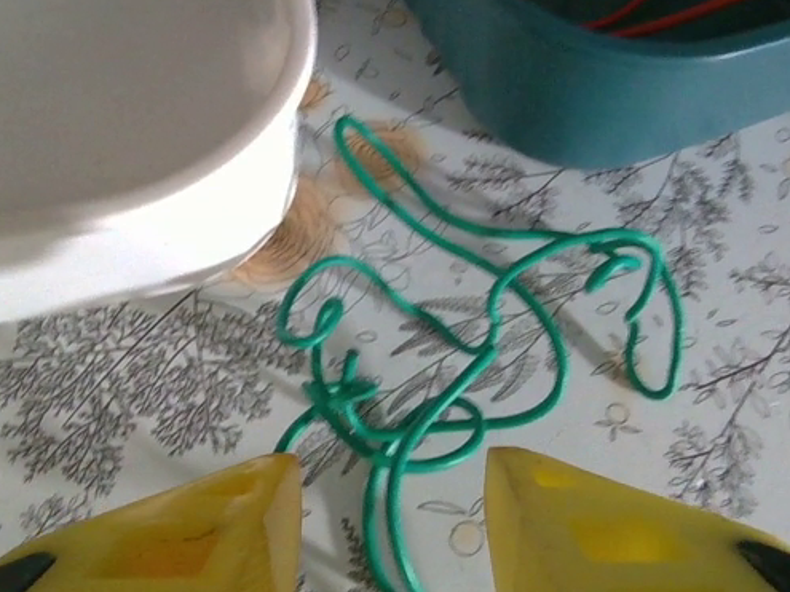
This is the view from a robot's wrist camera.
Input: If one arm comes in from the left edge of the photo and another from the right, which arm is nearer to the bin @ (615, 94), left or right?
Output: right
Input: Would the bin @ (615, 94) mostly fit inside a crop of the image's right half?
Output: yes
